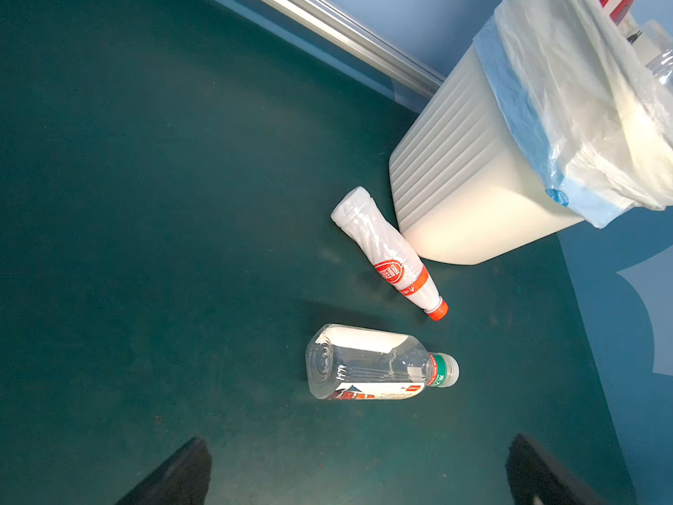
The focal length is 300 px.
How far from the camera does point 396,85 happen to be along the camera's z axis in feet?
1.806

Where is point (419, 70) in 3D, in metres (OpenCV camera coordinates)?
(0.141, -0.282, 0.508)

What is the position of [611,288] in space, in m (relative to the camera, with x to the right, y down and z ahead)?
(0.642, 0.078, 0.644)

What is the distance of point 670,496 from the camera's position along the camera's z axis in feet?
1.631

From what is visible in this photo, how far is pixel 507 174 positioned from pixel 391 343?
0.211m

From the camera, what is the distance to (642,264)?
0.605 metres

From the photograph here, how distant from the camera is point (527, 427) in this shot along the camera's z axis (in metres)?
0.442

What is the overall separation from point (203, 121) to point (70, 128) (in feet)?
0.390

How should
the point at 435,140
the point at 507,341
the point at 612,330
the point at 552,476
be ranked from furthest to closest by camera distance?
the point at 612,330 → the point at 507,341 → the point at 435,140 → the point at 552,476

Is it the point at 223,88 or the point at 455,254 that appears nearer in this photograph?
the point at 223,88

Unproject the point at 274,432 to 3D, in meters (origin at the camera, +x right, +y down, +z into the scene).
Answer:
(-0.059, 0.163, 0.287)

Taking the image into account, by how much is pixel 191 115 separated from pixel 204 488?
1.221 feet

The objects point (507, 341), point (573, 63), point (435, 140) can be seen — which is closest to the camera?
point (573, 63)

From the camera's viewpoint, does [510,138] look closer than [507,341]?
Yes

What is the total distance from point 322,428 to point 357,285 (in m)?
0.161

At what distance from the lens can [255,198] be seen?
0.367 m

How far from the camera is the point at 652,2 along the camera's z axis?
0.450 metres

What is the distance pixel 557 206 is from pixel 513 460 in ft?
1.017

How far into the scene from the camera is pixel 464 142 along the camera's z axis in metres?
0.343

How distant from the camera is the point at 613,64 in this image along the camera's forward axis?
21.9 centimetres

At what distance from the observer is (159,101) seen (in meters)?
0.357

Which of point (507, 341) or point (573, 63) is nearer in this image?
point (573, 63)

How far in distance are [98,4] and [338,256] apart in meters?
0.369
